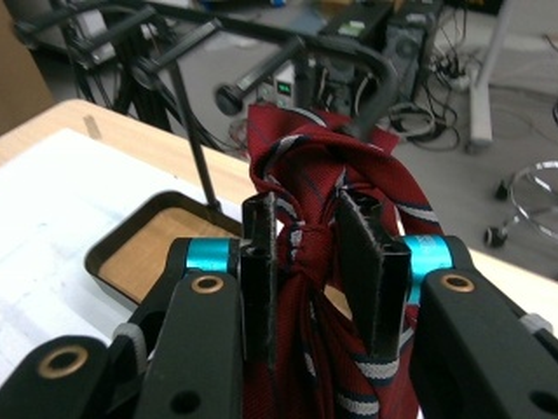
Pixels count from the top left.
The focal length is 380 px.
Could you tell me how far apart the spot at pixel (201, 86) and the spot at pixel (75, 156) really are?
About 149.3 centimeters.

Where along the depth axis is the spot at pixel (271, 252), counting from the camera?
About 7.8 centimeters.

What depth does the camera see the spot at pixel (201, 86) at?
About 181.2 centimeters.

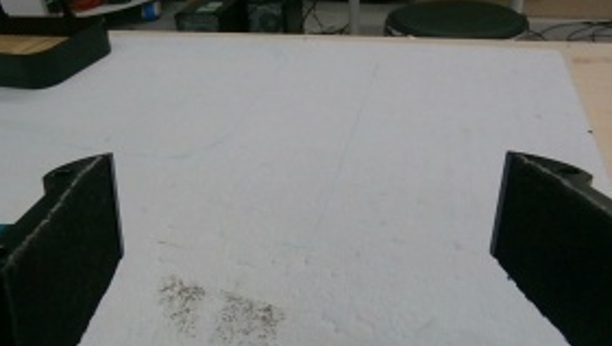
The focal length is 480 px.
Could you tell me how far apart the spot at pixel (258, 179) and the spot at pixel (549, 227) really are?
About 16.7 centimeters.

Where along the depth axis is the spot at pixel (279, 190), counting from the camera?
About 23.3 centimeters.

What depth does the camera see the spot at pixel (258, 179) at?
About 24.2 centimeters.

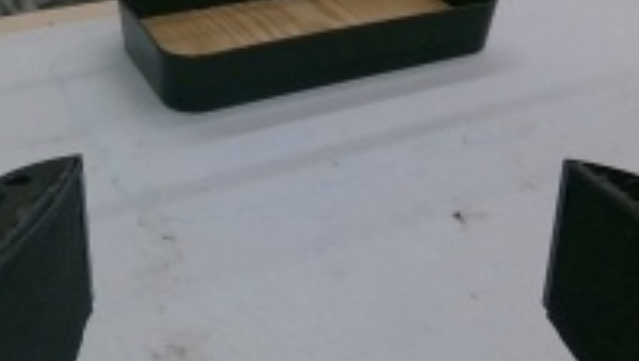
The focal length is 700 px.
Could you tell me how far apart the spot at pixel (151, 154) and the spot at pixel (269, 174) really are?
About 5.4 centimeters.

Where along the depth axis is the spot at pixel (397, 174), counting from the camera?
About 30.7 centimeters.

What depth does the camera see the spot at pixel (269, 174) at?
About 30.0 centimeters.

